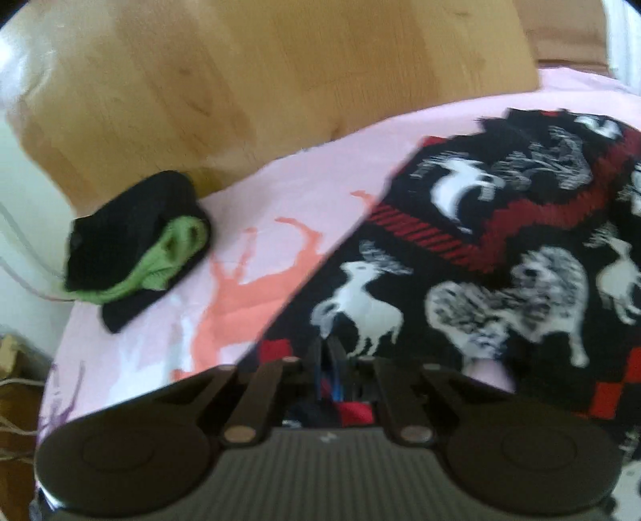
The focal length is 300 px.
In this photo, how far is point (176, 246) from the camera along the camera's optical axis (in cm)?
24.5

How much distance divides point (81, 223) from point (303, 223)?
28.6 centimetres

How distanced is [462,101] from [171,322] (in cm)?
44.4

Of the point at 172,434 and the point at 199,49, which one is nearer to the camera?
the point at 172,434

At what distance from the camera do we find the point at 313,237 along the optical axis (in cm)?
24.0

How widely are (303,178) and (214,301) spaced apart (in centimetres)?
16.6

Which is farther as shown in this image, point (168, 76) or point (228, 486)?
point (168, 76)

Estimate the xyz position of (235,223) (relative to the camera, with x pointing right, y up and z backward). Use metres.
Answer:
(-0.095, 0.056, -0.297)

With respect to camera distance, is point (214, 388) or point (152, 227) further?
point (152, 227)

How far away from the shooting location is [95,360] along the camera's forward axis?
0.790ft

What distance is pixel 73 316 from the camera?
1.039 ft

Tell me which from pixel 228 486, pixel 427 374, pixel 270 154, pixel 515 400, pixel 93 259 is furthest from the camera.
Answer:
pixel 270 154

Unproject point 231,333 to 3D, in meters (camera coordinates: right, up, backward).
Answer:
(-0.067, -0.040, -0.203)

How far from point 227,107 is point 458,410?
39.9 cm

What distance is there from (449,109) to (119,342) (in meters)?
0.476

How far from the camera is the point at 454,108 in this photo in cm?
32.6

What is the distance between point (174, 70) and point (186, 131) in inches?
3.55

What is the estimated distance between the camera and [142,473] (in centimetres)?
4.1

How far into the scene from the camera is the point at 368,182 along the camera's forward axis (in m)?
0.266

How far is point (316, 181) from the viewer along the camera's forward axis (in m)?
0.299

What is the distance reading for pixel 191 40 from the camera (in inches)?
9.72

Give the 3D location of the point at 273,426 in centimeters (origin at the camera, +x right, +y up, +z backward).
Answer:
(-1.3, -3.6, -6.5)

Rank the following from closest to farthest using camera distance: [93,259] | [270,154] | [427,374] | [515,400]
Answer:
[515,400] < [427,374] < [93,259] < [270,154]
